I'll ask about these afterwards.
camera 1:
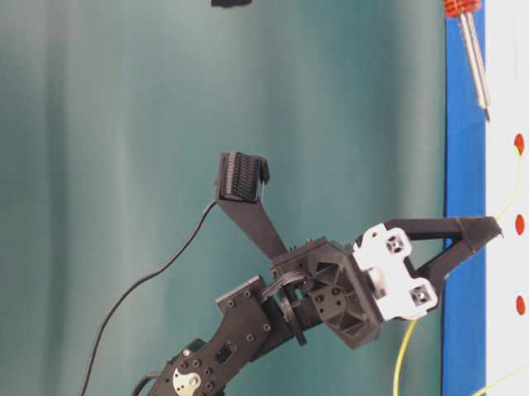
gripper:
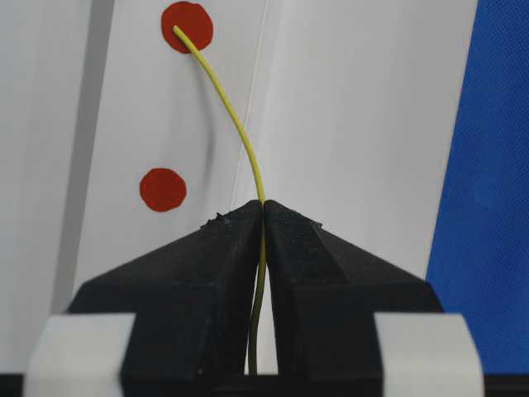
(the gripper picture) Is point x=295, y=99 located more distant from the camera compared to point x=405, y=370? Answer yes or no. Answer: Yes
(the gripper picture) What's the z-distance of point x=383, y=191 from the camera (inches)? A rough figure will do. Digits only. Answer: 8
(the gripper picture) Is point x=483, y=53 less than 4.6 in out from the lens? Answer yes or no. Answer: No
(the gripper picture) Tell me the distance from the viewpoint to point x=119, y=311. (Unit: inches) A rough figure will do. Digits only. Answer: 3
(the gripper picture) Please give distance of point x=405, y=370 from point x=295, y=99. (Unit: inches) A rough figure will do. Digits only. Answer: 6
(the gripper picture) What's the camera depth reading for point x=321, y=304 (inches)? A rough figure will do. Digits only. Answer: 3
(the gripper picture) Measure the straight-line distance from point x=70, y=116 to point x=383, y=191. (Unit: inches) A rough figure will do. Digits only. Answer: 5
